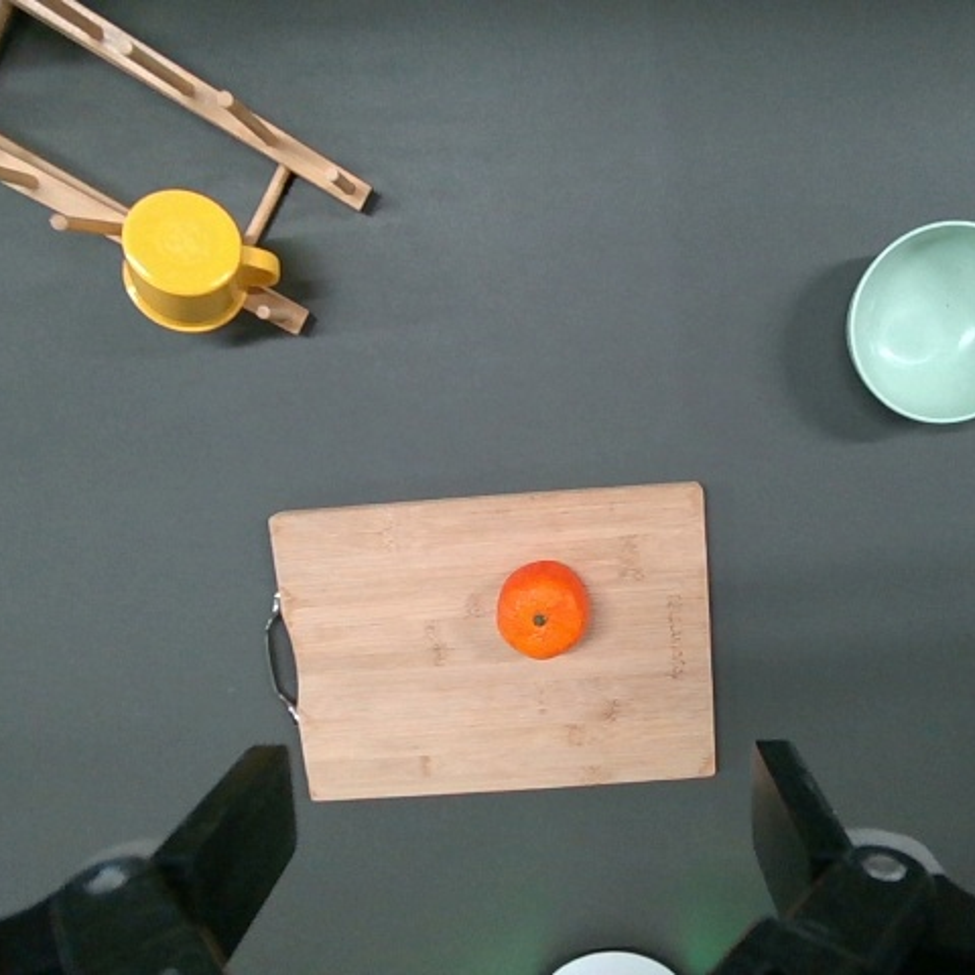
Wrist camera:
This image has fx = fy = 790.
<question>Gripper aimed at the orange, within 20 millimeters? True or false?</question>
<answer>False</answer>
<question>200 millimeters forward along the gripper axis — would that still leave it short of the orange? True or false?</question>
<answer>True</answer>
